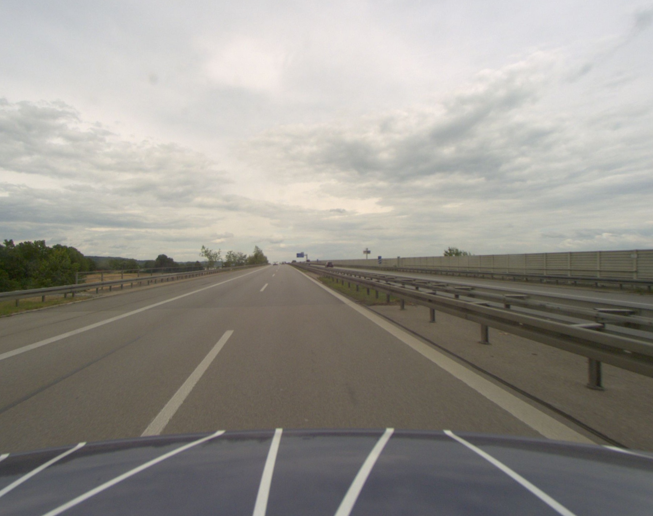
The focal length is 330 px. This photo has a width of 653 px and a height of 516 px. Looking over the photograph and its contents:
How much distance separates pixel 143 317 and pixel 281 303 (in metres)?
5.05

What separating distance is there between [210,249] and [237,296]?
5262 cm

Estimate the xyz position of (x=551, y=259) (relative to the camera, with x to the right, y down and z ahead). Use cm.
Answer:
(1557, 11, 2605)

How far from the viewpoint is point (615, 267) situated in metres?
21.6

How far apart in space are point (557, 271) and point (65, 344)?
28684mm

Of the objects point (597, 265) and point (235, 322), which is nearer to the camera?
point (235, 322)

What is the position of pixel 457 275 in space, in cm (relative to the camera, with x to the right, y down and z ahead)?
(1383, 197, 3856)

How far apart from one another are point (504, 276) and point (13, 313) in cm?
3114

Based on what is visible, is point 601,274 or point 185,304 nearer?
point 185,304

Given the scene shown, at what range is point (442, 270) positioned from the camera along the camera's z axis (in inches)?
1532

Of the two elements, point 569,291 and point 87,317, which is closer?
point 87,317

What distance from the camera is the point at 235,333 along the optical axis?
738 cm

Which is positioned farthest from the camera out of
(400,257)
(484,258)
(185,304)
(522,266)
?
(400,257)

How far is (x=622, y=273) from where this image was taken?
2102 centimetres

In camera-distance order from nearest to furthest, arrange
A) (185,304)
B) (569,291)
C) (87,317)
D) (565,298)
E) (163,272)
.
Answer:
1. (87,317)
2. (185,304)
3. (565,298)
4. (569,291)
5. (163,272)

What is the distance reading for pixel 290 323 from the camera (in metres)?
8.63

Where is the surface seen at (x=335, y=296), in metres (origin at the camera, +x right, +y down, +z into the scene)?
(0.26, 1.74, 14.91)

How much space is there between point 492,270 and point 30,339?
33.8 m

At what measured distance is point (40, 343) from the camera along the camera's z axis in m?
6.39

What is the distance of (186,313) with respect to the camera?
10.4 m

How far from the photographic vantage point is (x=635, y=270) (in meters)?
20.5

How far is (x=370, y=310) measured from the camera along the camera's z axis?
1079 cm

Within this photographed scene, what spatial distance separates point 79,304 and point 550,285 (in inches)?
1115
